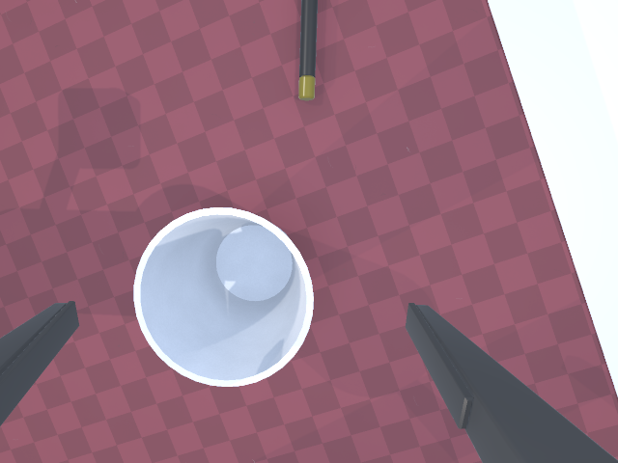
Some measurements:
the camera and the cup at 223,296 more than 14 centimetres apart? Yes or no?
yes
Depth to the spot at pixel 92,418, please. Say it as you would aloud.
twenty-eight centimetres
How far does the camera sit from the spot at pixel 205,262? Say it as you would aloud.
twenty-five centimetres
